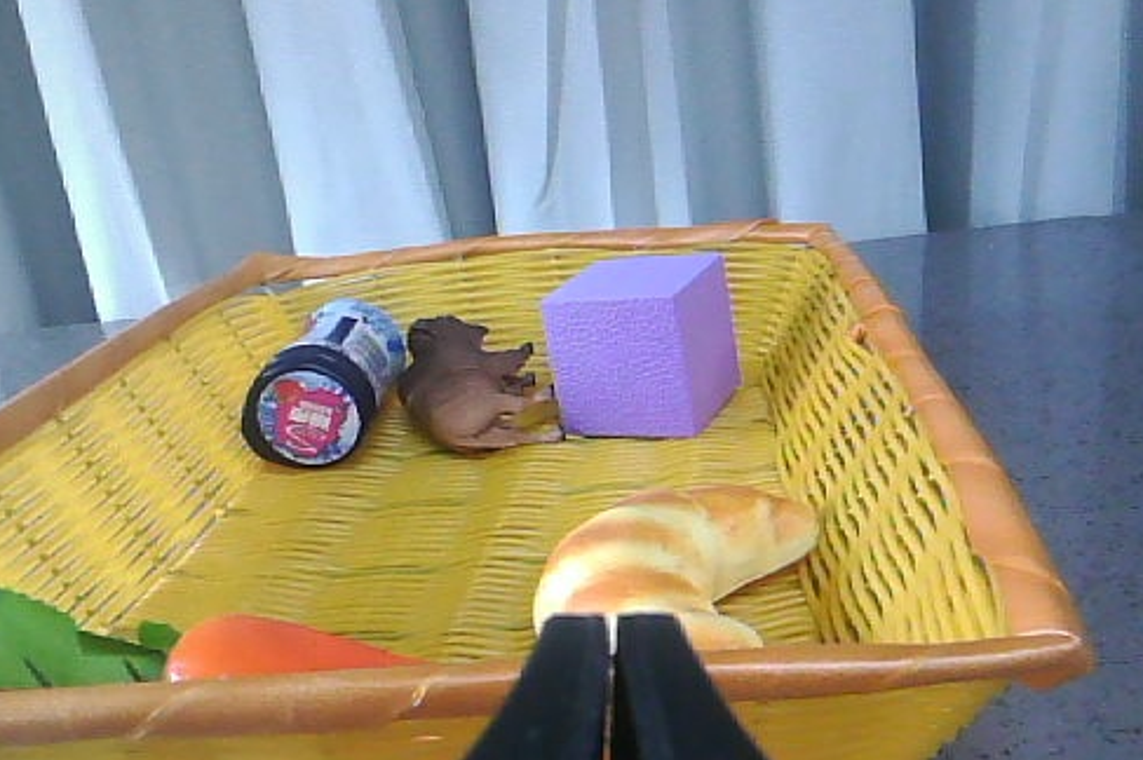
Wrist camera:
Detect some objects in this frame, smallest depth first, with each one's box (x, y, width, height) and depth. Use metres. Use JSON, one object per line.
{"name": "croissant", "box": [533, 486, 284, 164], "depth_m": 0.304}
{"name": "purple cube", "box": [542, 251, 200, 188], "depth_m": 0.451}
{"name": "brown animal figurine", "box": [399, 314, 164, 139], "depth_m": 0.472}

